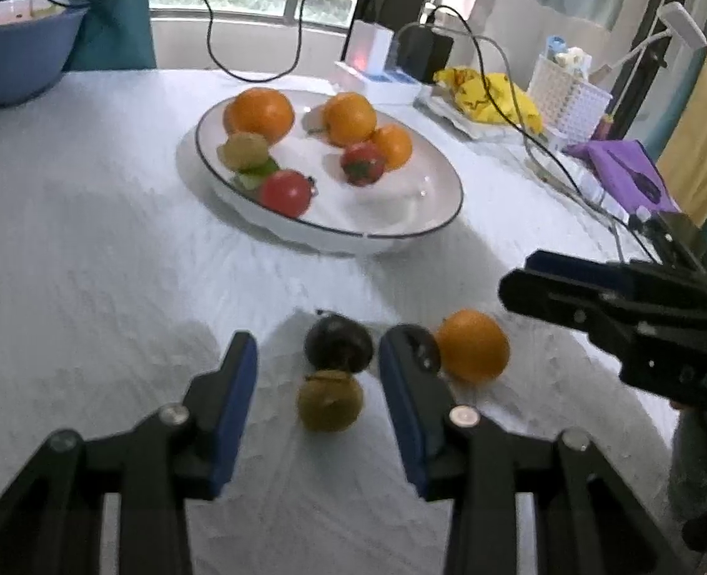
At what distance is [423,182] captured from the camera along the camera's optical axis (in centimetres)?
26.9

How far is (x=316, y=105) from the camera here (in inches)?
11.15

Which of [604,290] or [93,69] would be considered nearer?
[604,290]

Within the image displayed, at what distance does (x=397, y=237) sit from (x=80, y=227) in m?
0.165

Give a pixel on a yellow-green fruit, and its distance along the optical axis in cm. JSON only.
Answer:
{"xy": [330, 398], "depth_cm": 13.1}

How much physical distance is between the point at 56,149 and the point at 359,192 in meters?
0.215

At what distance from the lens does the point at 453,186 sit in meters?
0.248

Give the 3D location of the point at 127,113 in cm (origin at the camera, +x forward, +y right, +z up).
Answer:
(24.1, -17.8, 13.6)

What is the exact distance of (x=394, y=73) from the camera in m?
0.411

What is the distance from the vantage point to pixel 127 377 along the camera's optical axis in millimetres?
126

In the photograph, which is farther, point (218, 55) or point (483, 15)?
point (483, 15)

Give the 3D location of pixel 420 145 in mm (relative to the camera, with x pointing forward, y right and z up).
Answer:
(281, 54, 109)

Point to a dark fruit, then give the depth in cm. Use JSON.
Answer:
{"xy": [338, 342], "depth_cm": 14.8}

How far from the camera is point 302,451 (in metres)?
0.133

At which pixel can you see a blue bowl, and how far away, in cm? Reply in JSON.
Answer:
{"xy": [12, 51], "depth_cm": 15.5}

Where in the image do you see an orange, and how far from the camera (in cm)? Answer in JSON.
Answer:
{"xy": [472, 345], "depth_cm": 16.4}

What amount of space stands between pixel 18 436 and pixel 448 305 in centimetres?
21.3

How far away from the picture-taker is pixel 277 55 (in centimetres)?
155.6

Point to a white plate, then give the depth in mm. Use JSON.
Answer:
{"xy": [405, 220], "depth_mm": 242}

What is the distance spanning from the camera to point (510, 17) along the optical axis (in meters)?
1.606

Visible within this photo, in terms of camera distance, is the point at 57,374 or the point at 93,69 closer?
the point at 57,374

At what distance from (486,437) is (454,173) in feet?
0.716
